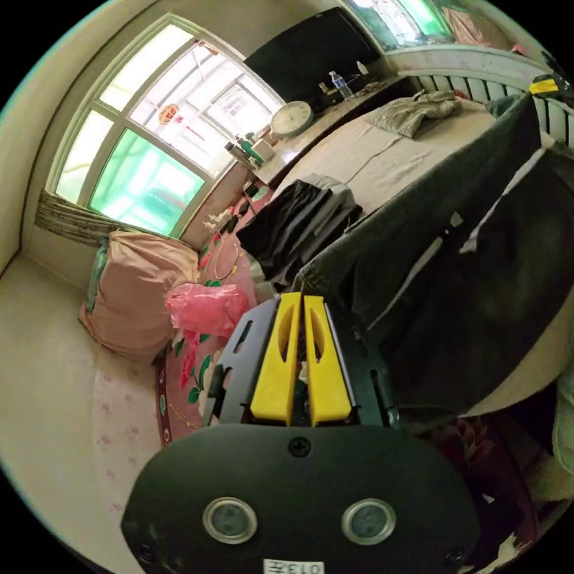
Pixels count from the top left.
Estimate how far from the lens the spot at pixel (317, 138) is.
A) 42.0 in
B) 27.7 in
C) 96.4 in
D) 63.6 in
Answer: A) 42.0 in
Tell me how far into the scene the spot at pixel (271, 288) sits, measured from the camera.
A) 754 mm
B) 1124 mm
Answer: A) 754 mm
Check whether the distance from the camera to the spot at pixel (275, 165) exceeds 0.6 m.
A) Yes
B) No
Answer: A) Yes
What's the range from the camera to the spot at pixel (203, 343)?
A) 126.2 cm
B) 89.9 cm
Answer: A) 126.2 cm
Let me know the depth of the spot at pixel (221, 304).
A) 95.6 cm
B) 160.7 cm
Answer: A) 95.6 cm
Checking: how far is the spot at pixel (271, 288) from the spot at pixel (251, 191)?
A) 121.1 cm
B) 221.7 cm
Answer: A) 121.1 cm
